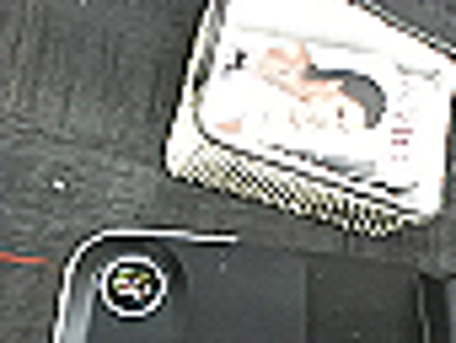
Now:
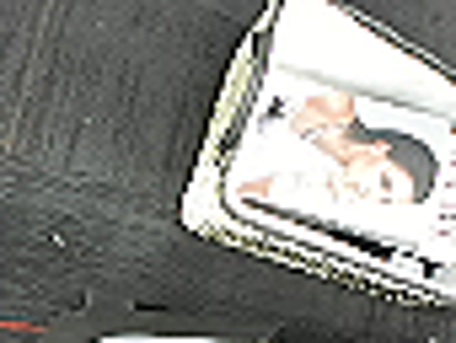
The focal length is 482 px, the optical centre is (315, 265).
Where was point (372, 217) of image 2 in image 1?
[332, 143]
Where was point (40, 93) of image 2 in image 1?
[34, 61]
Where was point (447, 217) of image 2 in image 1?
[399, 141]
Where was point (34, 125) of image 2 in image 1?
[31, 89]
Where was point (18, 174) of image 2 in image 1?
[20, 130]
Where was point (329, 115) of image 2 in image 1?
[288, 61]
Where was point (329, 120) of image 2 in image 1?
[289, 66]
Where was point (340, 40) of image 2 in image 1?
out of view
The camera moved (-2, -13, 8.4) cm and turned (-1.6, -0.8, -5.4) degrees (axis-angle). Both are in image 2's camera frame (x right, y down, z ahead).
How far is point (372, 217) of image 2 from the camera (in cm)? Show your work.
Match in image 1: (332, 143)
Lens distortion: small
With the camera's turn undone = (332, 143) rotated by (1.6, 0.8, 5.4) degrees = (351, 131)
Disparity in y = 131 - 217 = -86 px
Pixels from centre = 131 - 265 = -134 px
Depth = (focal length * move down - pixels from centre * move ahead) / disparity = (482 * (-13) - (-134) * 8.4) / (-86) = (-6266 - (-1125.6)) / (-86) = -5140.4 / (-86) = 59.8 cm
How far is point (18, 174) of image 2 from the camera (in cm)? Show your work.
Match in image 1: (20, 130)
Lens distortion: small
With the camera's turn undone = (20, 130) rotated by (1.6, 0.8, 5.4) degrees = (41, 90)
Disparity in y = 90 - 174 = -84 px
Pixels from centre = 90 - 265 = -175 px
Depth = (focal length * move down - pixels from centre * move ahead) / disparity = (482 * (-13) - (-175) * 8.4) / (-84) = (-6266 - (-1470)) / (-84) = -4796 / (-84) = 57.1 cm
